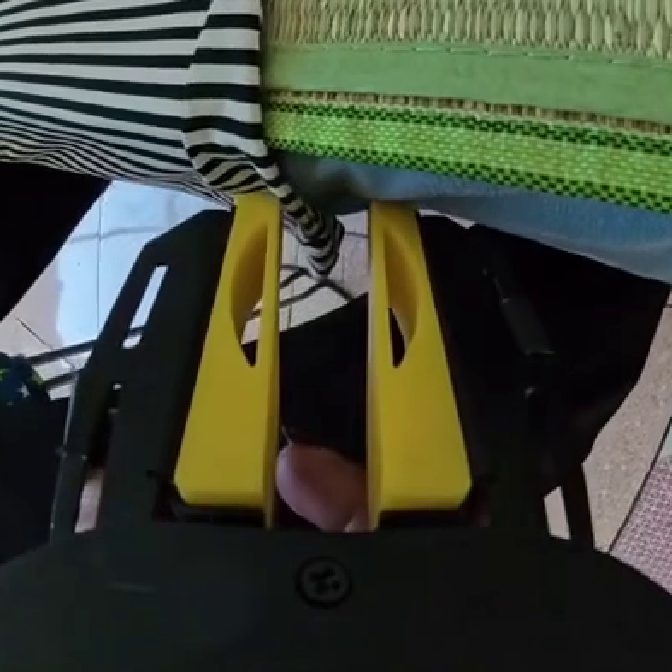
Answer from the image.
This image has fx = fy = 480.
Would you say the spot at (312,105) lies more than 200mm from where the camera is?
No.
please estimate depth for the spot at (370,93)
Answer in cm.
10.7cm.
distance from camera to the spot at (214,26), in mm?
120mm.
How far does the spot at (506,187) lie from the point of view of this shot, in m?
0.104m.
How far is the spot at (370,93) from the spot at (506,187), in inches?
1.6in.
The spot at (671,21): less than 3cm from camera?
No.
